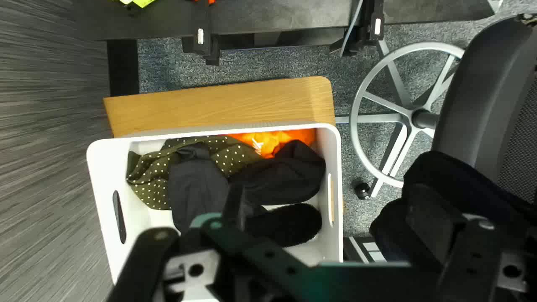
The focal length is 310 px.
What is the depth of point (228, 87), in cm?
60.2
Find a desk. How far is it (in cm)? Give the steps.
Position in the image: (222, 105)
Edges: (106, 113), (333, 100)
Apparent size = √((333 - 106)² + (113 - 100)²) = 227 px
Physical size ≈ 45.3 cm
Distance = focal length · physical size / apparent size = 310 · 45.3 / 227 = 61.9 cm
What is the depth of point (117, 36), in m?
0.437
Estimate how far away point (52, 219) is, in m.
0.722
